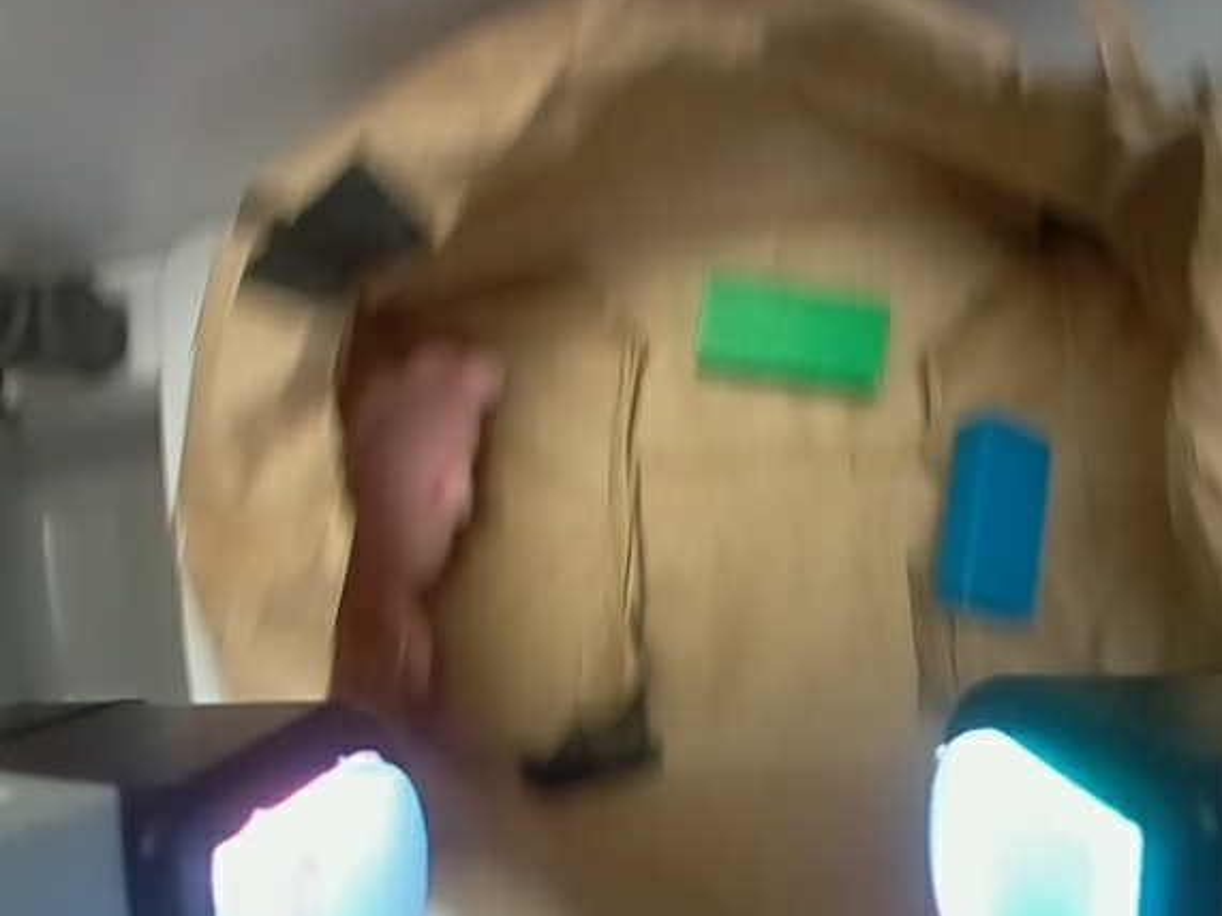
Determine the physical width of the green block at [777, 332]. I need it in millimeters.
32 mm
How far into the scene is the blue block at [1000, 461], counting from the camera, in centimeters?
21.8 cm
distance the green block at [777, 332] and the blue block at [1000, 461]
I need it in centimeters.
8.1 cm
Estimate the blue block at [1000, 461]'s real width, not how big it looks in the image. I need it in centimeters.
3.1 cm
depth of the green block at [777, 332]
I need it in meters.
0.232 m
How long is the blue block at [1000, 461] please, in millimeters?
62 mm
